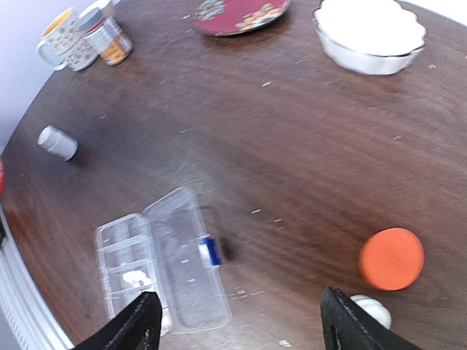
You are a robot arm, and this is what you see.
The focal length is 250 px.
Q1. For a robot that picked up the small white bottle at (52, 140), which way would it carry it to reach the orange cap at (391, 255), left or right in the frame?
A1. Right.

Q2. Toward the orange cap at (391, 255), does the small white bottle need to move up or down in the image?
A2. Down.

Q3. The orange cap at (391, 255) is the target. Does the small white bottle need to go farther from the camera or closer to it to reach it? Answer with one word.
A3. Closer.

